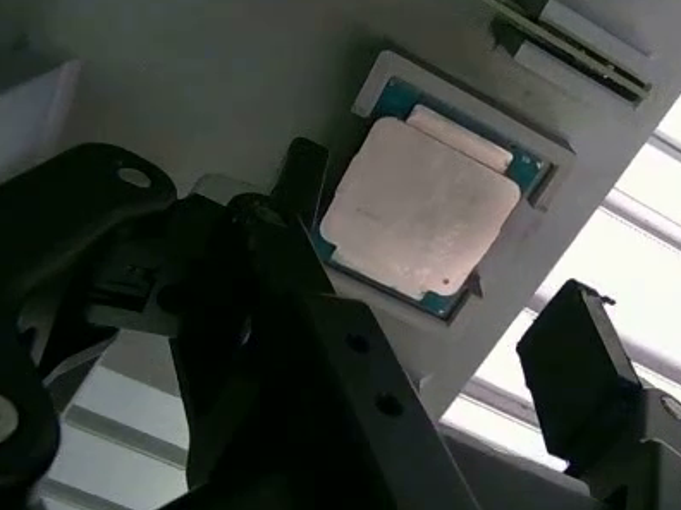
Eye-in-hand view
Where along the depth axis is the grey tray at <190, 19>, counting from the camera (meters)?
0.176 m
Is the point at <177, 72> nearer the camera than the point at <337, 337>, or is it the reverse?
the point at <337, 337>
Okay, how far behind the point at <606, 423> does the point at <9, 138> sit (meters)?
0.049 m
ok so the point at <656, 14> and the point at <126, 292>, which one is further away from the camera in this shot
the point at <656, 14>
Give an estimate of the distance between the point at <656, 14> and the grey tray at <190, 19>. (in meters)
0.116 m
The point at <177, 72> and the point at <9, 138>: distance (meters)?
0.044 m
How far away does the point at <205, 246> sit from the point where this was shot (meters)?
0.110 m
